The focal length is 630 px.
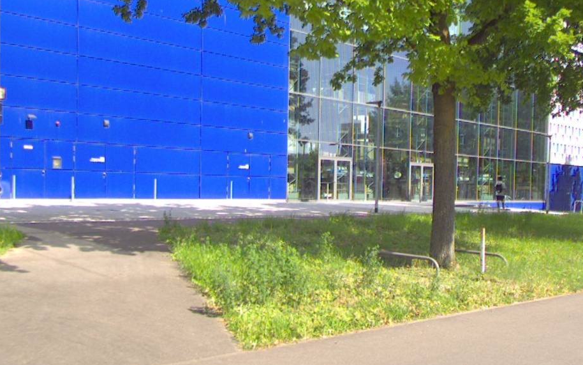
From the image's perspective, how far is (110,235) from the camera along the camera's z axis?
1189cm

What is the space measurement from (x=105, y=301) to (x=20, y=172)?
17000 mm

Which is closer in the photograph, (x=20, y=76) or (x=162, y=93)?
(x=20, y=76)

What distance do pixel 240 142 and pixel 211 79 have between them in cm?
304

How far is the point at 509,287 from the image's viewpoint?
925 centimetres

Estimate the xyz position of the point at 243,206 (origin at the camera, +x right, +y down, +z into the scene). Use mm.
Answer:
(-1828, 860, 23918)

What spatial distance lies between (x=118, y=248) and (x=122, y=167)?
14965mm

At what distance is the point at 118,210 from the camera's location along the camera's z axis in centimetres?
1866

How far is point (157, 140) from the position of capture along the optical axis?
2583 centimetres

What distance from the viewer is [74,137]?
917 inches

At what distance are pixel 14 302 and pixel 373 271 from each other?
5.89 meters

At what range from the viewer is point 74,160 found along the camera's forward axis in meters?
23.3

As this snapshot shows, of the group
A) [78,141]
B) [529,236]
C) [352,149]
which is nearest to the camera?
[529,236]

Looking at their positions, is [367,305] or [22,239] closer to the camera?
[367,305]

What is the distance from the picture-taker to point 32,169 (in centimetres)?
2220

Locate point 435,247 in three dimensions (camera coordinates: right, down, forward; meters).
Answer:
(2.69, 1.18, 11.96)

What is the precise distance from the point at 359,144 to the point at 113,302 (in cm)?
2911

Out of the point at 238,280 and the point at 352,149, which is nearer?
the point at 238,280

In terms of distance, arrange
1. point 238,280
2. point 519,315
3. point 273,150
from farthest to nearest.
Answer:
point 273,150, point 519,315, point 238,280

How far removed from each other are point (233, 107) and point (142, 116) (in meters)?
4.77

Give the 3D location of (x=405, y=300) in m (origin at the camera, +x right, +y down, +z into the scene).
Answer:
(1.37, 1.37, 7.68)

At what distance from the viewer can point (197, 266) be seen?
26.9 feet

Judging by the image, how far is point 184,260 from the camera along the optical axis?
349 inches
